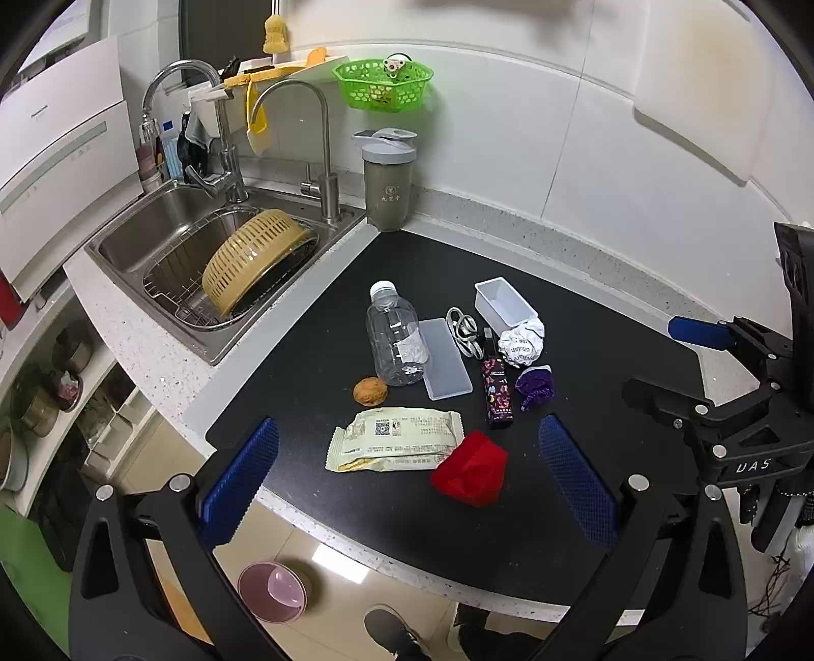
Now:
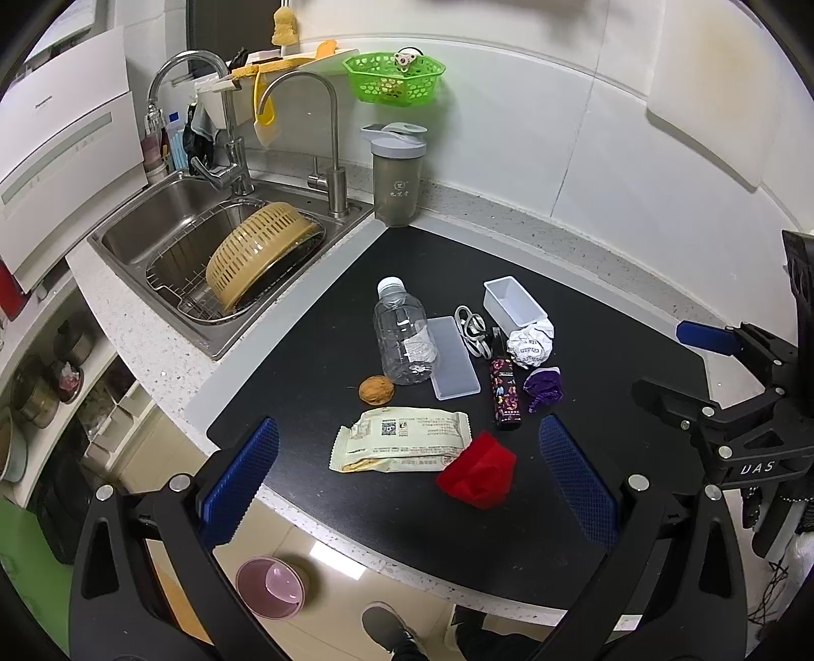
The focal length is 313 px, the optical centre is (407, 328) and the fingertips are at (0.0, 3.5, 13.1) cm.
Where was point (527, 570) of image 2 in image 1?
[522, 567]
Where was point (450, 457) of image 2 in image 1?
[443, 456]
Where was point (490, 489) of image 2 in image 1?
[483, 487]
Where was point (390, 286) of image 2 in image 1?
[383, 289]
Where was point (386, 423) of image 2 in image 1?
[380, 423]
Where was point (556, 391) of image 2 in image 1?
[548, 389]
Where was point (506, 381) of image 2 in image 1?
[498, 380]
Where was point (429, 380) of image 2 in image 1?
[422, 380]
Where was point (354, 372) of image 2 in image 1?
[348, 374]
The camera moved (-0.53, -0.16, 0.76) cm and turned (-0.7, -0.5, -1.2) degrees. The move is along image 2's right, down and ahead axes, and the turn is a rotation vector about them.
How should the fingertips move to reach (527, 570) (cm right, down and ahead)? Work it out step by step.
Same point in image 1: (522, 567)
Lens distortion: too large to triangulate
Estimated depth: about 21.2 cm
Right of the camera: about 11.3 cm
Down from the camera: about 22.7 cm
From the fingertips = (right, down, depth) - fingertips = (11.3, 22.7, 21.2) - (0.0, 3.5, 13.1) = (11.3, 19.2, 8.1) cm
If I closed now, would that point be between the fingertips? no
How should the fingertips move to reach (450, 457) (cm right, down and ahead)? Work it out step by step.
Same point in image 1: (443, 456)
Lens distortion: small
Corrected for the turn = (443, 456) rotated by (0.7, 0.5, 1.2) degrees = (443, 452)
Shift in x = 443 - 450 = -7 px, too small to triangulate
Estimated depth: about 26.3 cm
Right of the camera: about 3.9 cm
Down from the camera: about 11.6 cm
From the fingertips = (right, down, depth) - fingertips = (3.9, 11.6, 26.3) - (0.0, 3.5, 13.1) = (3.9, 8.1, 13.2) cm
If I closed now, would that point be between the fingertips? no
